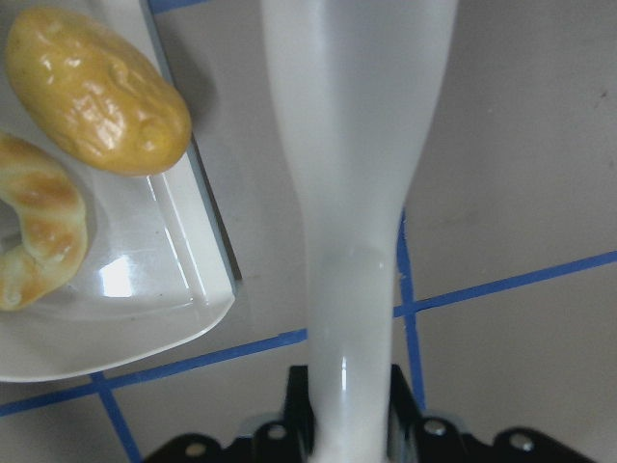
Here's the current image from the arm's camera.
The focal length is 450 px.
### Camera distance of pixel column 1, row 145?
Around 24.4 cm.

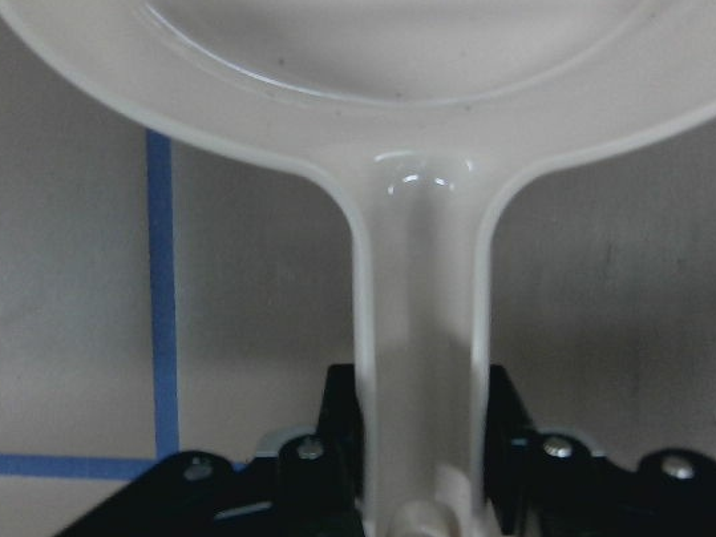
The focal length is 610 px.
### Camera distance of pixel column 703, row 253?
Around 23.8 cm.

